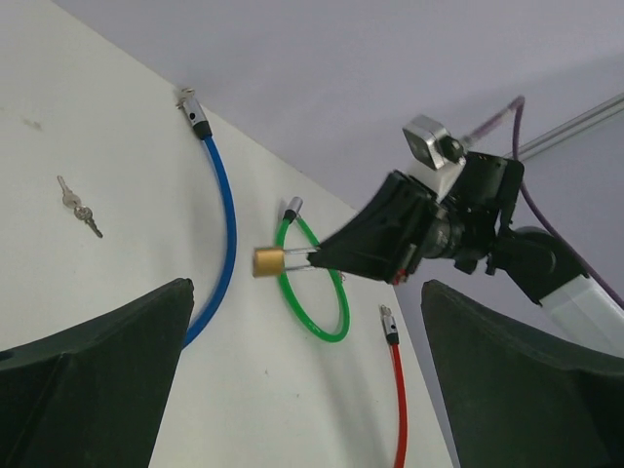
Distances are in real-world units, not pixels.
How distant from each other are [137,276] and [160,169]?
0.160m

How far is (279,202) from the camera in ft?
2.262

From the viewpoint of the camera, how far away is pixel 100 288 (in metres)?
0.342

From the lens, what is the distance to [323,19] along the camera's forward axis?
0.539 meters

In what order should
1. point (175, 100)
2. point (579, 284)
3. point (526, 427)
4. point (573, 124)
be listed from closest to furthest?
point (526, 427) < point (579, 284) < point (175, 100) < point (573, 124)

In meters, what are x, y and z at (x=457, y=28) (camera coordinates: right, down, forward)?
(0.229, -0.338, 0.599)

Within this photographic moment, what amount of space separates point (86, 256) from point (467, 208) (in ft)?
1.251

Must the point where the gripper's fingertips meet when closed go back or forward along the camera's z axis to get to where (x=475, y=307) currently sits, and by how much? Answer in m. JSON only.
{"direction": "back", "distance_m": 0.038}

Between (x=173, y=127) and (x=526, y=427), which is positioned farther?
(x=173, y=127)

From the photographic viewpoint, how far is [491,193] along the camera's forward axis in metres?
0.398

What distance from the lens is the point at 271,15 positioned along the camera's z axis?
0.519 meters

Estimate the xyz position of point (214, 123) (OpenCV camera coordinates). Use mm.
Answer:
(-167, -194, 628)

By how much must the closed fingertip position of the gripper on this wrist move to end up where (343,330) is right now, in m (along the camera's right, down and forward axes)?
(0.053, 0.134, 0.490)

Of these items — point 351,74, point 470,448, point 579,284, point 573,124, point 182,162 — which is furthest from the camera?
point 573,124

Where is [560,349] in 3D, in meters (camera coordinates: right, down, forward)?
(0.053, 0.024, 0.081)

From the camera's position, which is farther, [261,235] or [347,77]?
[347,77]

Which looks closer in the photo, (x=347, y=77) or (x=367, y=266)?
(x=367, y=266)

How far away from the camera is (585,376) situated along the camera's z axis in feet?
0.200

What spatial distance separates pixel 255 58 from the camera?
57.0cm

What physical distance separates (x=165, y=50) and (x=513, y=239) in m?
0.512

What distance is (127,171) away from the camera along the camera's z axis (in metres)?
0.430

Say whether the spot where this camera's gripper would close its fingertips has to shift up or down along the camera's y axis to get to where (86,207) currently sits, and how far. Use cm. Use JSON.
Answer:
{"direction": "up", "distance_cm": 5.0}

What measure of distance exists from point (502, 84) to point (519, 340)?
78.7cm

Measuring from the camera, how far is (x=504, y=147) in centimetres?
91.1

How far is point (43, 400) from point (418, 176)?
0.355m

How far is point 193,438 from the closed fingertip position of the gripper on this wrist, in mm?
281

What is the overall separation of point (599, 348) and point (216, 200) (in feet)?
1.587
